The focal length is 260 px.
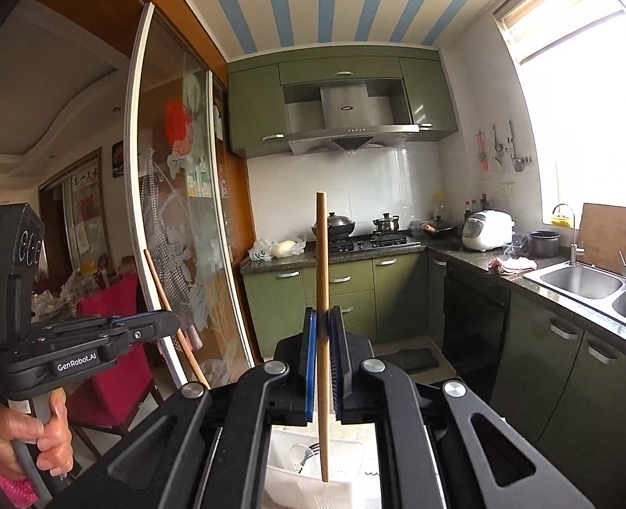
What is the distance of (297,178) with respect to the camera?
2.14 meters

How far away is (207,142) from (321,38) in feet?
3.82

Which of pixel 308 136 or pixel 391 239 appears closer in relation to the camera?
pixel 308 136

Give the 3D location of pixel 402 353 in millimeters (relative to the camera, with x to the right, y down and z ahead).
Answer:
(653, 727, 1738)

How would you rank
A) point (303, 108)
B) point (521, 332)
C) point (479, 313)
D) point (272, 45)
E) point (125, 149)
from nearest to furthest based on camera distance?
point (125, 149) → point (521, 332) → point (479, 313) → point (272, 45) → point (303, 108)

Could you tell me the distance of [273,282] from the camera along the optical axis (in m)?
1.73

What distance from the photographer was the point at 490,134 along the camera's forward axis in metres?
1.36

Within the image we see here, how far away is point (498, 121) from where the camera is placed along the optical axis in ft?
4.06

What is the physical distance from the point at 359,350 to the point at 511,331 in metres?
1.08

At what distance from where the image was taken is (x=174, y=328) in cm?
17.5

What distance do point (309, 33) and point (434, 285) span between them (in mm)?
1981

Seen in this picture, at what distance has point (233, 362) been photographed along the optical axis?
1.40m

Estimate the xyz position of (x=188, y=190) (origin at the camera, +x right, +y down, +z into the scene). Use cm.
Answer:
(-59.9, -30.3, 112.7)

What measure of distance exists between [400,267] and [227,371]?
49.72 inches

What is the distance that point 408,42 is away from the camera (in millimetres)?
1472

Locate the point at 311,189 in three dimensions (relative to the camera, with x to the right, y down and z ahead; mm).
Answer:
(-14, -545, 2155)

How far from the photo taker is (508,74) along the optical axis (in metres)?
0.98

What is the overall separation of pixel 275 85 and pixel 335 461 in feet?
6.79

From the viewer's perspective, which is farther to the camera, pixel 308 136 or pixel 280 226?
pixel 280 226

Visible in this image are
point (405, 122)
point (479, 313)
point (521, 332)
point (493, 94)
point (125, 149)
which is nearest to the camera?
point (125, 149)

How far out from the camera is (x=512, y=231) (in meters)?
1.27

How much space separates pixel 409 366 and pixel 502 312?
2.979 feet
